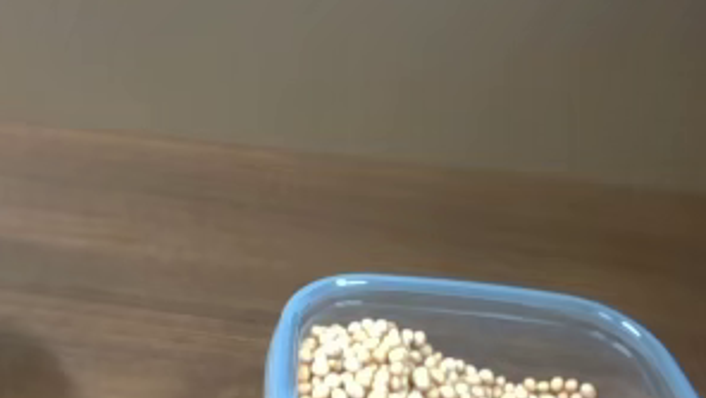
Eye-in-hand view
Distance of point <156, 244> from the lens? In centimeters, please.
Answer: 48.2 centimeters
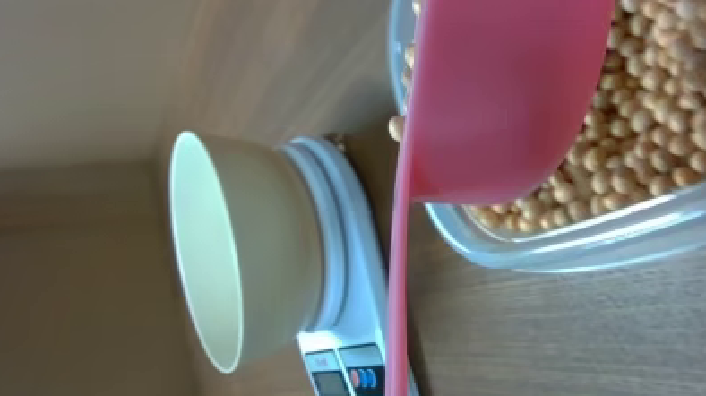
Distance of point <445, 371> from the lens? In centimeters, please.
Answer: 34.1 centimeters
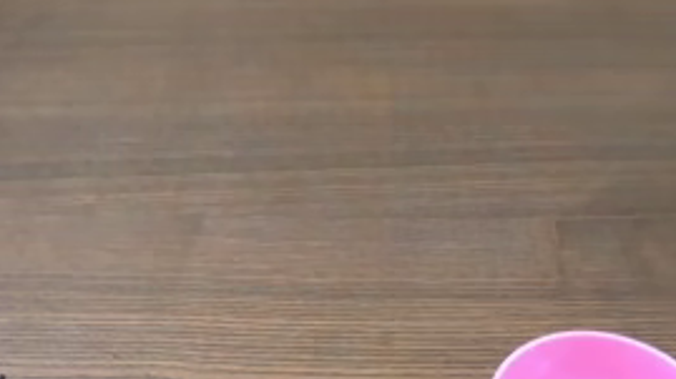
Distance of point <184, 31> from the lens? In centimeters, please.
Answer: 53.7 centimeters
